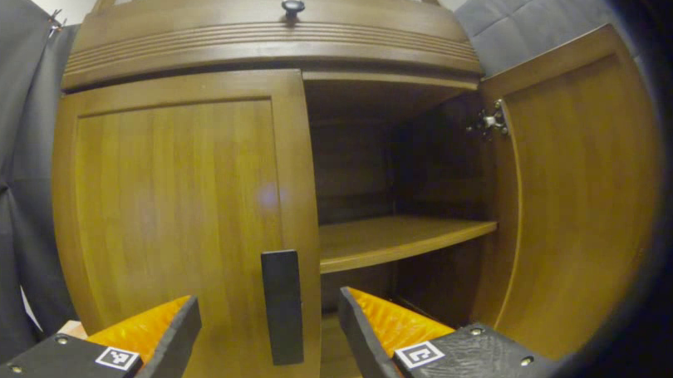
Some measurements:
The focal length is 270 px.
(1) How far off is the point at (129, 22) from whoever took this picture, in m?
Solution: 0.09 m.
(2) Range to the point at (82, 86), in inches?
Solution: 3 in.
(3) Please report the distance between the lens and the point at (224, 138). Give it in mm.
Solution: 110 mm.
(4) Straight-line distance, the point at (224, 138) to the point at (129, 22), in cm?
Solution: 10 cm.
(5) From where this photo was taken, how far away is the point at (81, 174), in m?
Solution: 0.08 m.
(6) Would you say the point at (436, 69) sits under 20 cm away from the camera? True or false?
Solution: True.
